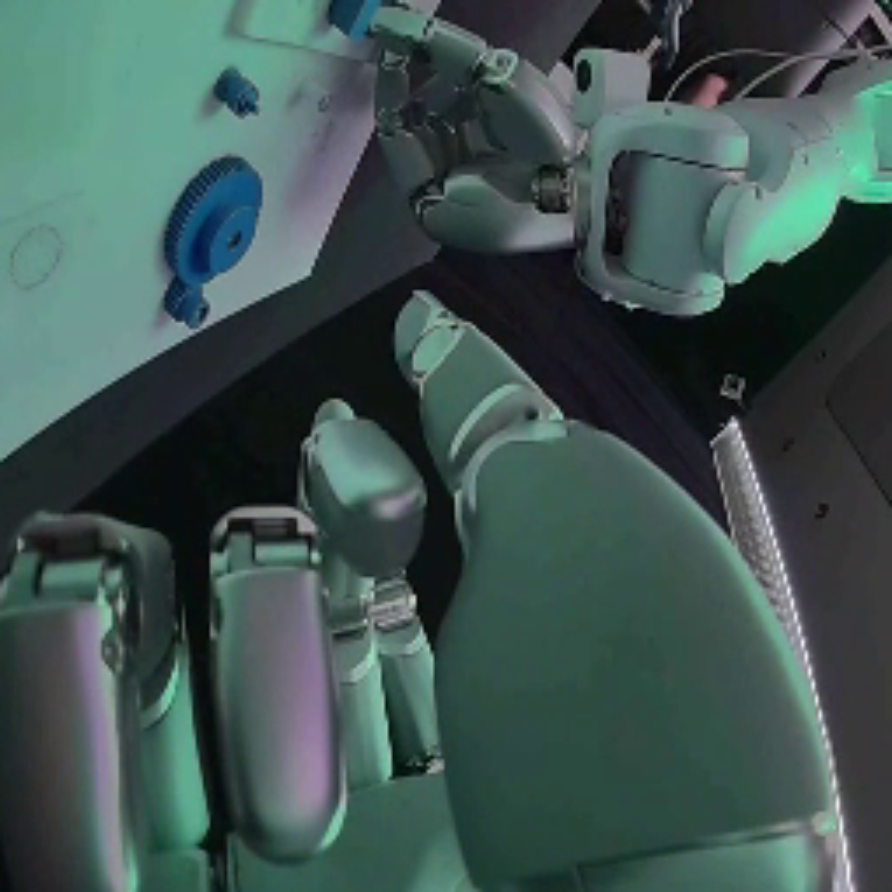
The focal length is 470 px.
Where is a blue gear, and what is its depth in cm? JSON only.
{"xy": [215, 225], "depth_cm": 19.9}
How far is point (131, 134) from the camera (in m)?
0.134
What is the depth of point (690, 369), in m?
2.420
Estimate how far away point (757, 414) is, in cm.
233.3
